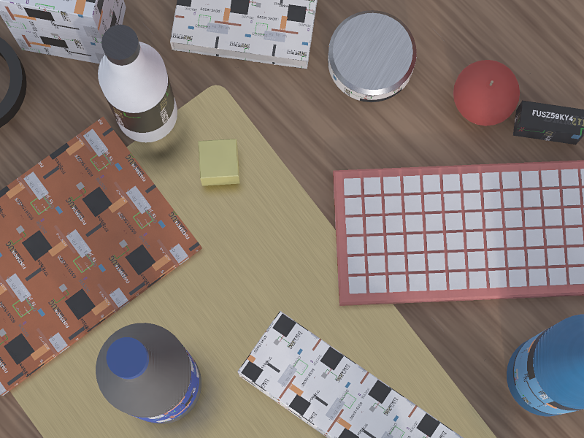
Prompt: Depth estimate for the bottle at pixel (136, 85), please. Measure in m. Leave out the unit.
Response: 1.24

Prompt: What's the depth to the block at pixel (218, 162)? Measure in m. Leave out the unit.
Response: 1.36

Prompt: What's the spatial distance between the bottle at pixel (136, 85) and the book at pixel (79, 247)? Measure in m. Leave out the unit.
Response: 0.20

